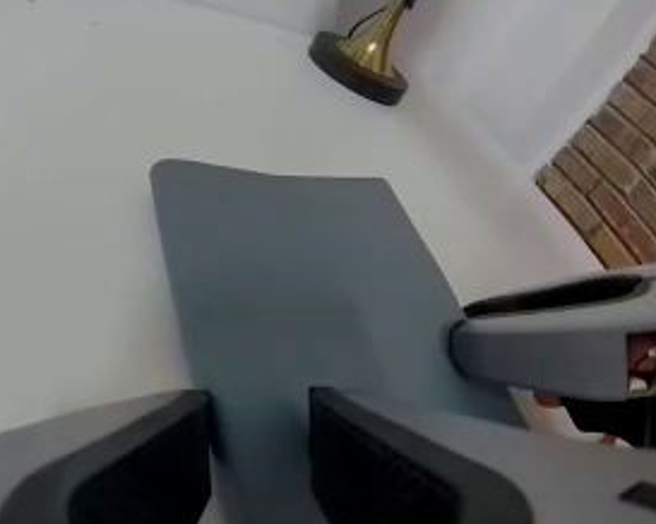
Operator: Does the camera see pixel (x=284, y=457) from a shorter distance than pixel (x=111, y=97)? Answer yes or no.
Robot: yes
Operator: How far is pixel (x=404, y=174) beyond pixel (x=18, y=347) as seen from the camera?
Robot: 8.6 in
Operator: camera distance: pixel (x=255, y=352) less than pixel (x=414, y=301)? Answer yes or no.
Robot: yes
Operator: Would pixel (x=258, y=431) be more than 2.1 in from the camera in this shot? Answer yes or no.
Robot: yes
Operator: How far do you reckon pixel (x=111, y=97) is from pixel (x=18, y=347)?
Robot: 6.3 in
